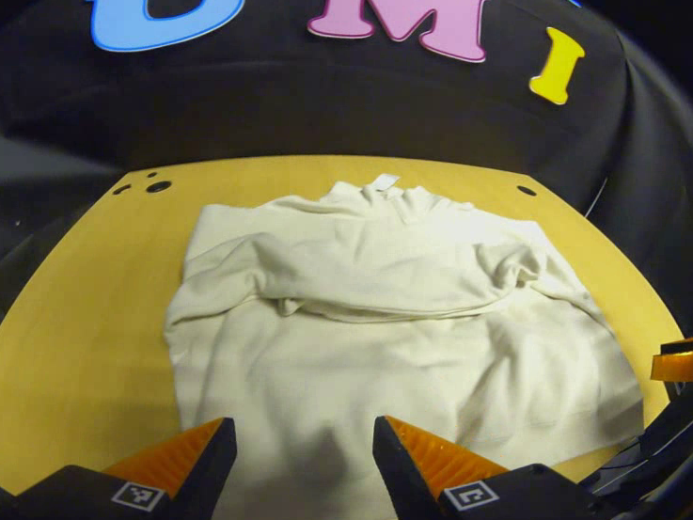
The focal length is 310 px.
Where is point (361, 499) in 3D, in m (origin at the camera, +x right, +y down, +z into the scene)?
(0.018, 0.172, 0.135)

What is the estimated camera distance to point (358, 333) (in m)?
0.249

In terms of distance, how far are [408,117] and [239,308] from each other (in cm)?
55.8

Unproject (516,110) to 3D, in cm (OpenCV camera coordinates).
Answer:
(42.9, -42.5, 56.7)

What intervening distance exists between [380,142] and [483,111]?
0.271 meters

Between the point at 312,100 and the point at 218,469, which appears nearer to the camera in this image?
the point at 218,469

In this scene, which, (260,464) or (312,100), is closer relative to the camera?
(260,464)

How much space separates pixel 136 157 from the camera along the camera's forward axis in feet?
1.683

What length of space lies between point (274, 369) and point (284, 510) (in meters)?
0.122

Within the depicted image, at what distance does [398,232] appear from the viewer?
1.205 ft

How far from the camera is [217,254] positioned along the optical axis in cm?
29.0

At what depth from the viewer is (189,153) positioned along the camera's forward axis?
0.557 m

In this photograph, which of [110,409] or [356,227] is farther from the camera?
[356,227]

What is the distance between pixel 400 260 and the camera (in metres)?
0.325

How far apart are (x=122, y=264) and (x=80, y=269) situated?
7.9 cm

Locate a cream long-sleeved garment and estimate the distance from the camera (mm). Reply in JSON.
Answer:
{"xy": [380, 340], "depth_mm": 243}

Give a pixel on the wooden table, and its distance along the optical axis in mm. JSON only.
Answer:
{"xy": [79, 340], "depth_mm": 206}

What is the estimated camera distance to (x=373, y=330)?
0.828ft

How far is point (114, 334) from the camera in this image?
0.221 m
